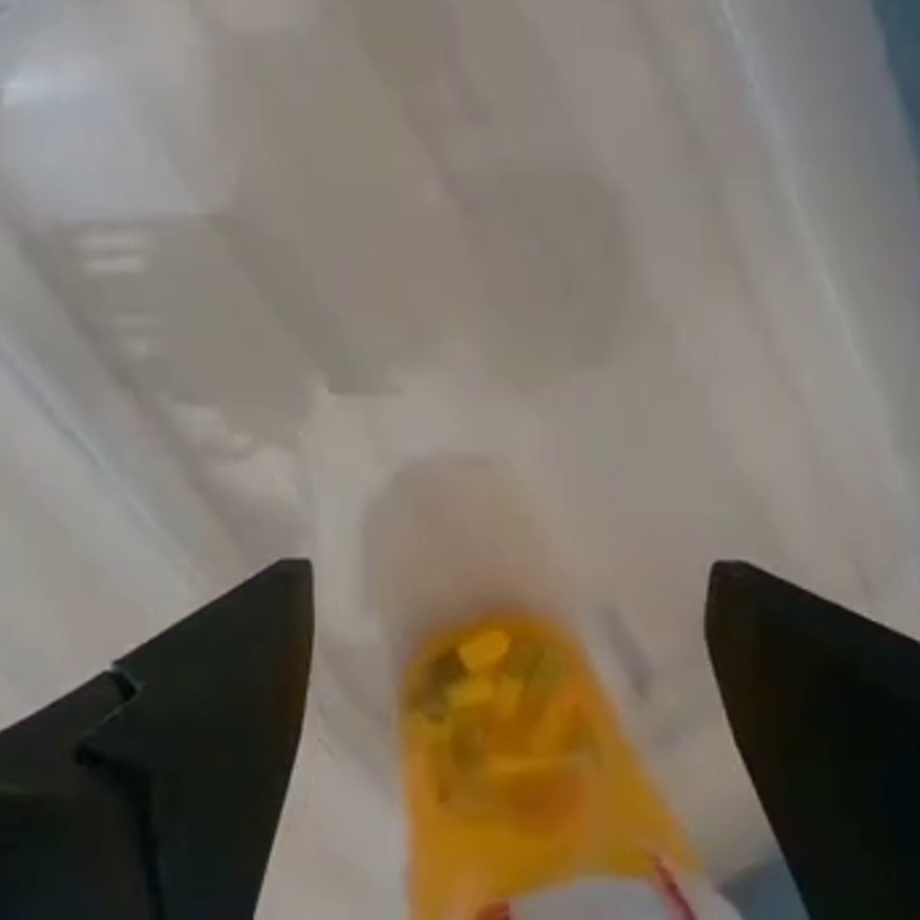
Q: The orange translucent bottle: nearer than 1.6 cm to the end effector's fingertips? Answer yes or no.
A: no
